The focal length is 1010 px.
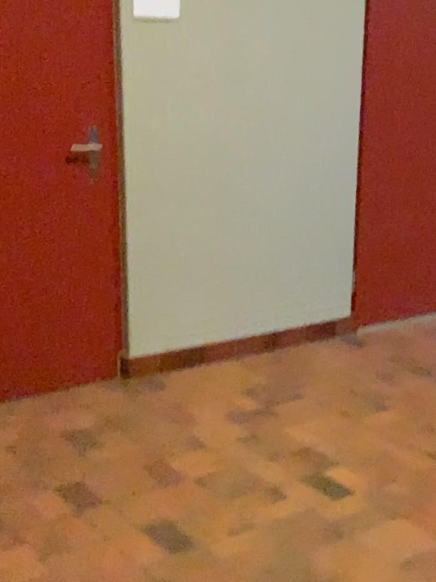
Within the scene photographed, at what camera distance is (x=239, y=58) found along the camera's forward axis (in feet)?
14.4

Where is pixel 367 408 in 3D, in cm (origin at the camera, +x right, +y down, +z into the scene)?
(60, 47, 404)

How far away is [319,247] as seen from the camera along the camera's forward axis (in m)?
4.88

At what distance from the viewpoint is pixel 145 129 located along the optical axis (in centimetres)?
424

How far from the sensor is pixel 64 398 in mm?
4203

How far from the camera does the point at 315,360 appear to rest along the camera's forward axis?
4550 mm

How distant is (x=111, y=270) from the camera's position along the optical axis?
432cm

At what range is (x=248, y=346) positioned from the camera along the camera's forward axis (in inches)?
186

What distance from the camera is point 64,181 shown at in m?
4.12

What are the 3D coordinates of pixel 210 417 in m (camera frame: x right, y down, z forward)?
(-0.03, 0.50, 3.98)

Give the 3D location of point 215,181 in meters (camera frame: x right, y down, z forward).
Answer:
(-0.01, -0.48, 4.47)

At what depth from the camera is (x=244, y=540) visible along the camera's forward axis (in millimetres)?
3018
